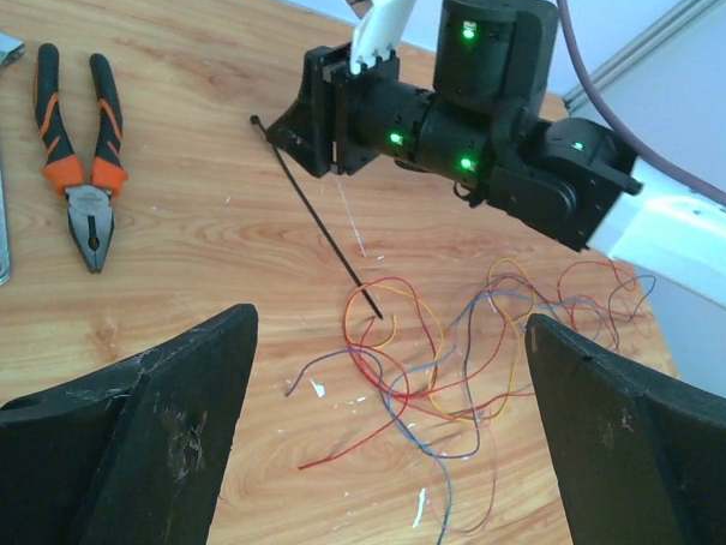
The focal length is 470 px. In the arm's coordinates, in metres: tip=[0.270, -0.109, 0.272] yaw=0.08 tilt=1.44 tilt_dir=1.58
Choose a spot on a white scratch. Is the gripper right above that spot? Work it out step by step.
White scratch: at (423, 496)
Spot straight below the gripper: (213, 441)
Error right in the picture: about 0.190 m
Error up in the picture: about -0.023 m
Picture right, in the arm's axes = (cos(yaw), sin(yaw)) = (cos(0.08), sin(0.08)) = (0.997, 0.080)
Picture up, in the arm's axes = (-sin(yaw), cos(yaw)) = (-0.080, 0.997)
Move = error right * picture right + error up * picture up = 0.190 * (0.997, 0.080) + (-0.023) * (-0.080, 0.997) = (0.191, -0.008) m
Target = tip + move = (0.270, -0.109) + (0.191, -0.008) = (0.461, -0.117) m
Length of the move = sqrt(0.191^2 + (-0.008)^2) = 0.191 m
Lined up (within 0.02 m)? 0.191 >= 0.02, so no
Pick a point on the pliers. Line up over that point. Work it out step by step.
Pliers: at (91, 217)
Spot straight below the gripper: (213, 441)
Error right in the picture: about -0.125 m
Error up in the picture: about 0.140 m
Picture right, in the arm's axes = (cos(yaw), sin(yaw)) = (cos(0.08), sin(0.08)) = (0.997, 0.080)
Picture up, in the arm's axes = (-sin(yaw), cos(yaw)) = (-0.080, 0.997)
Move = error right * picture right + error up * picture up = -0.125 * (0.997, 0.080) + 0.140 * (-0.080, 0.997) = (-0.136, 0.130) m
Target = tip + move = (0.270, -0.109) + (-0.136, 0.130) = (0.134, 0.021) m
Length of the move = sqrt((-0.136)^2 + 0.130^2) = 0.188 m
Lined up already (within 0.02 m)? 0.188 >= 0.02, so no
